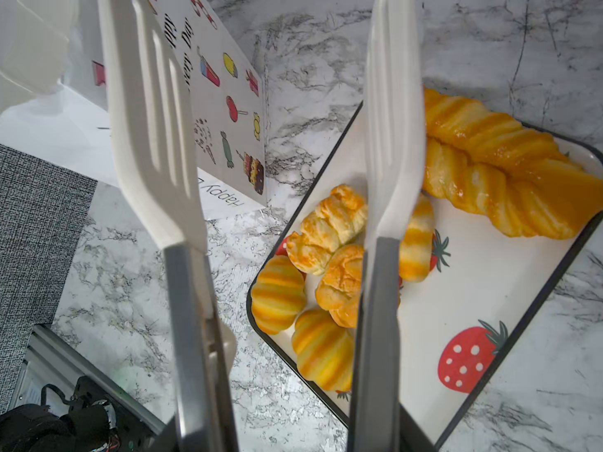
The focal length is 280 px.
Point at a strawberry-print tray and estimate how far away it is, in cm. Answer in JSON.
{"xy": [464, 314], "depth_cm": 28.7}
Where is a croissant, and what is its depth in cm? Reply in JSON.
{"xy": [549, 204], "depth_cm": 24.2}
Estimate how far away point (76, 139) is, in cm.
22.8
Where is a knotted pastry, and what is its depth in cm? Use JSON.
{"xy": [335, 222], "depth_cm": 31.5}
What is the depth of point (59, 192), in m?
0.614
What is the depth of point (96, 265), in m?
0.562
